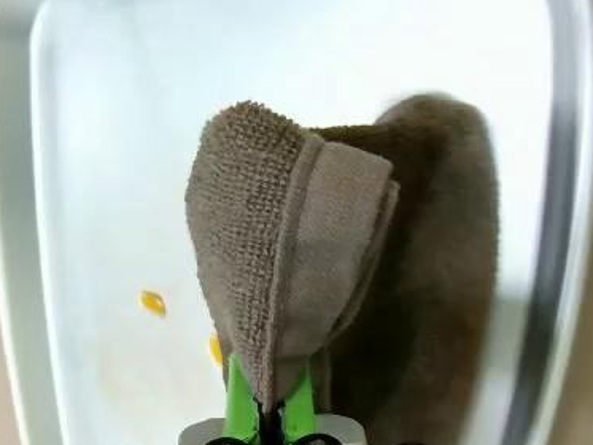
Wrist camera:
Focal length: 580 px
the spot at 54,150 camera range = 30 centimeters
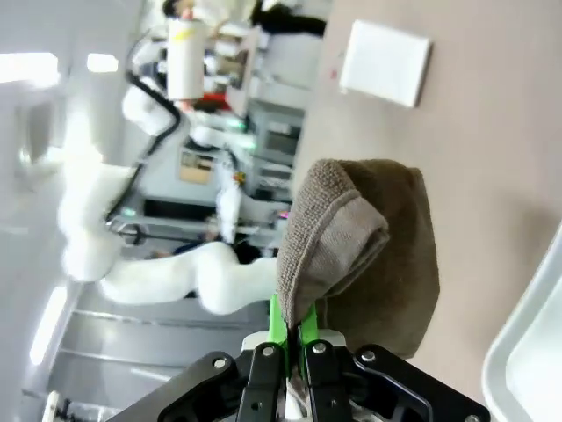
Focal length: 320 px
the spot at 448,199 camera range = 36 centimeters
